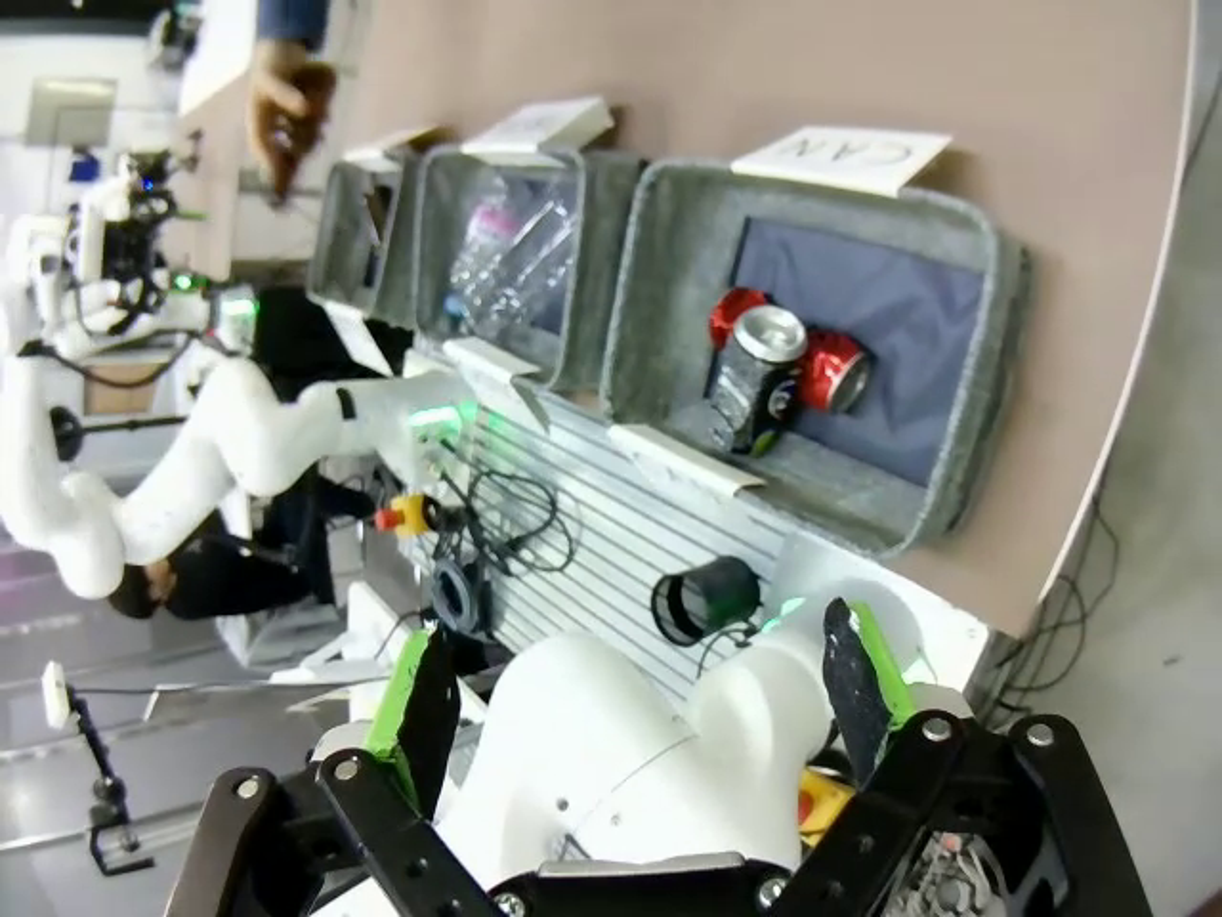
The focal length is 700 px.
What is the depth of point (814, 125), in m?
0.498
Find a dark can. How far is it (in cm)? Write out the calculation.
Location: (753, 400)
Endpoints: (717, 372), (796, 388)
Size in pixels = √((796 − 717)² + (388 − 372)²) = 81 px
Real size ≈ 6.0 cm
Depth = focal length × real size ÷ size in pixels = 700 × 6.0 ÷ 81 = 51.9 cm
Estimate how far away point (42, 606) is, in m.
3.317
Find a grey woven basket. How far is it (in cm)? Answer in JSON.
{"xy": [694, 209], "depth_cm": 54.9}
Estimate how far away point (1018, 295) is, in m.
0.386
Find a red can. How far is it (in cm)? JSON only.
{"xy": [837, 362], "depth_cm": 47.5}
